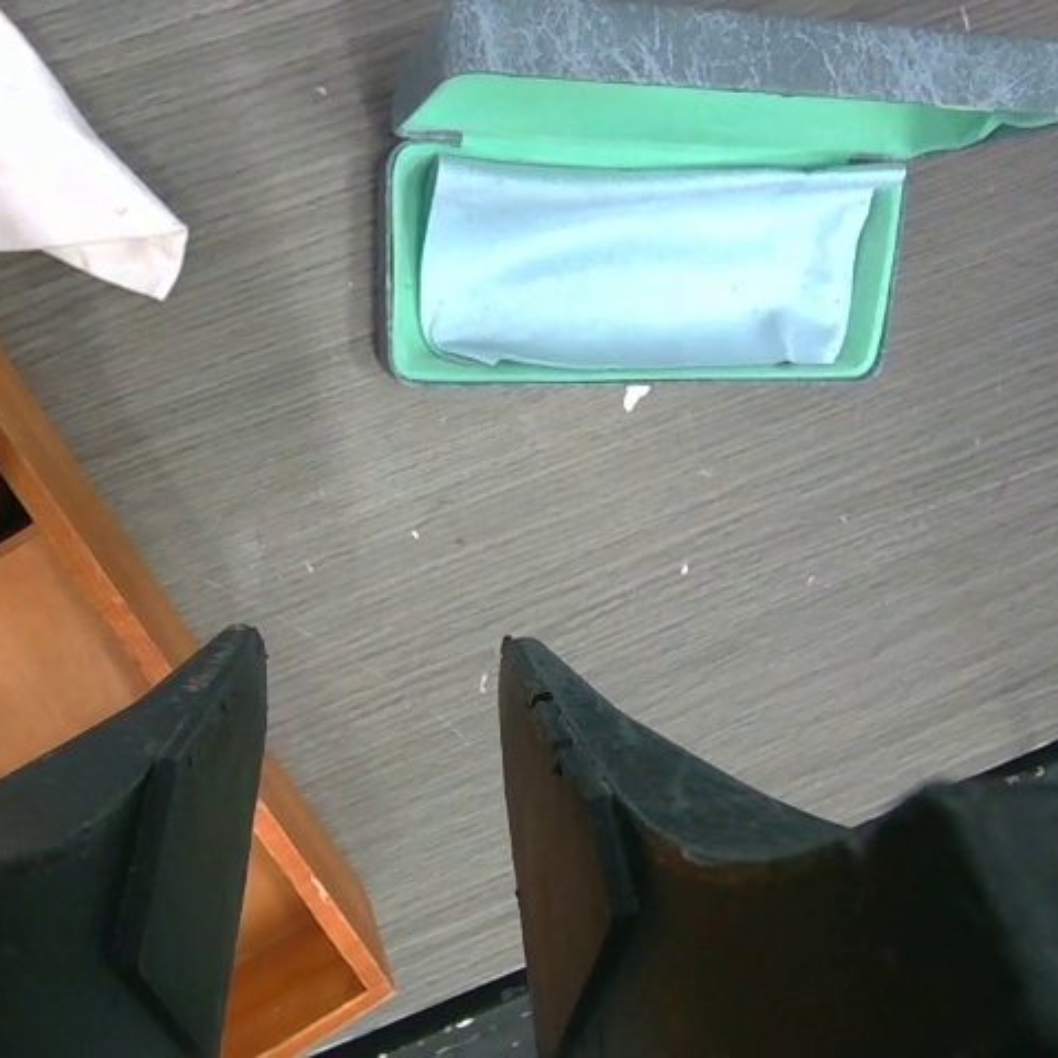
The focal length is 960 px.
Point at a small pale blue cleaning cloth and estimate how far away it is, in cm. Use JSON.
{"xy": [591, 265], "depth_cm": 28.6}
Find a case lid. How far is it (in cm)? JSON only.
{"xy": [787, 89], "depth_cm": 20.4}
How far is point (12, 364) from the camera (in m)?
0.26
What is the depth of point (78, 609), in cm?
28.3
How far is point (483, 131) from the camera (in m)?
0.25
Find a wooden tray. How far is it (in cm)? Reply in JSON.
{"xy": [47, 638], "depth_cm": 28.3}
